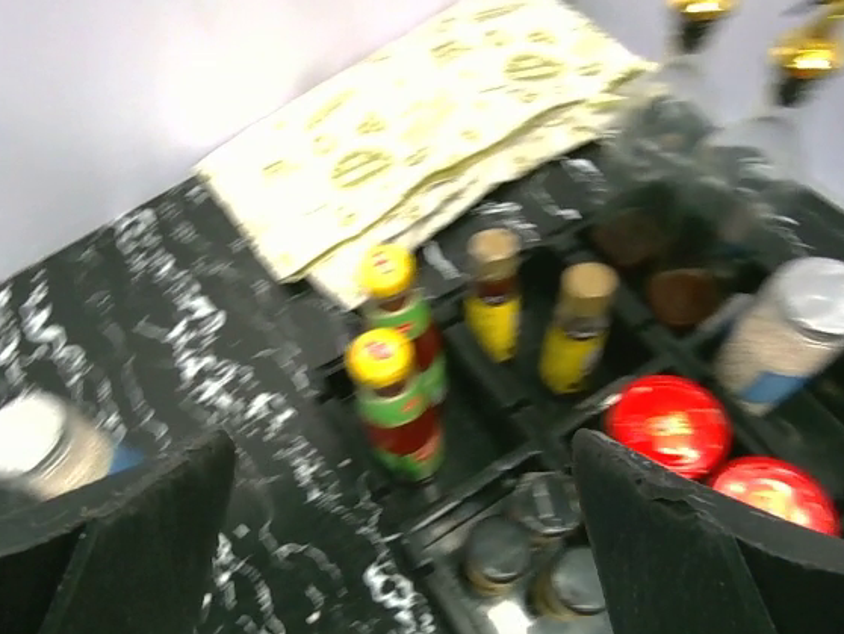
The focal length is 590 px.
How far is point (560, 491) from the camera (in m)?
0.369
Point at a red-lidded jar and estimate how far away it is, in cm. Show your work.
Position in the image: (667, 416)
Edge pixels: (622, 393), (728, 451)
Span in pixels = √((728 − 622)² + (451 − 393)²) = 121 px
Real span ≈ 6.8 cm
Distance = focal length × real span ÷ span in pixels = 590 × 6.8 ÷ 121 = 33.2 cm
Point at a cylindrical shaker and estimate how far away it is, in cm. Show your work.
Position in the image: (819, 306)
Edge pixels: (758, 294), (827, 363)
Span in pixels = √((827 − 758)² + (363 − 294)²) = 98 px
Real span ≈ 6.2 cm
Distance = focal length × real span ÷ span in pixels = 590 × 6.2 ÷ 98 = 37.3 cm
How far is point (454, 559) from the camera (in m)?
0.456
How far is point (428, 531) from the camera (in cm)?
39.7
